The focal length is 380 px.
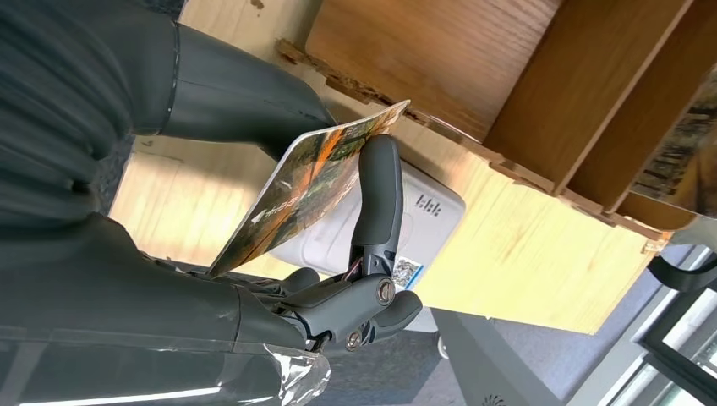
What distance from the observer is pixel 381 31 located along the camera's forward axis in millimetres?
175

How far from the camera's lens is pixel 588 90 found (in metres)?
0.16

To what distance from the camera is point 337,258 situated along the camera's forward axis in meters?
0.22

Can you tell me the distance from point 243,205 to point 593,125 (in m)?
0.19

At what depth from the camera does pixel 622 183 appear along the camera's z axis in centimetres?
17.1

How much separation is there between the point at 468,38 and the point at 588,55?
0.174ft

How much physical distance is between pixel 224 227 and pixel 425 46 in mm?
154

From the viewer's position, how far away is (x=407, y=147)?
0.898ft

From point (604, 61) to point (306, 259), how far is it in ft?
0.56

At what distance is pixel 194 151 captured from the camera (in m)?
0.20

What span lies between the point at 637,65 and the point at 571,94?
0.088ft

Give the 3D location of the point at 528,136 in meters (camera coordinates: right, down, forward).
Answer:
(0.083, -0.031, 0.183)

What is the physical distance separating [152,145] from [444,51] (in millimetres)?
154

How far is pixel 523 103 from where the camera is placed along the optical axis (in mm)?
190

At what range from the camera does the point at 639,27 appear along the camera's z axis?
0.476 feet

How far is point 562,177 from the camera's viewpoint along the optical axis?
16.3cm

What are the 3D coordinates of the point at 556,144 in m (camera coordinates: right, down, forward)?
(0.089, -0.026, 0.168)

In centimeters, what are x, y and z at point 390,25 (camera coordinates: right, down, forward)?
(1.5, -8.1, 17.5)
